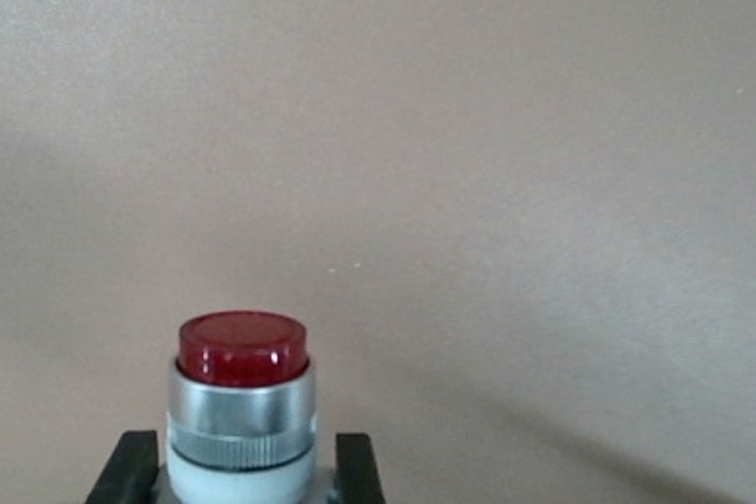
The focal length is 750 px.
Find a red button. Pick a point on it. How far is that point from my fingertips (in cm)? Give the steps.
Where the fingertips would meet: at (243, 501), depth ~ 16.4 cm
Red button: at (239, 346), depth ~ 13.3 cm
Ahead = object depth - fingertip depth = 13.3 - 16.4 = -3.1 cm
Right of the fingertips ~ 0.1 cm
Down from the fingertips ~ -4.0 cm
Total distance = sqrt(ahead**2 + right**2 + down**2) = sqrt((-3.1)**2 + 0.1**2 + (-4.0)**2) = 5.1 cm
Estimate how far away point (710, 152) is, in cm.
29.2
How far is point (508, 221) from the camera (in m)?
0.29
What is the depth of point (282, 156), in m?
0.28
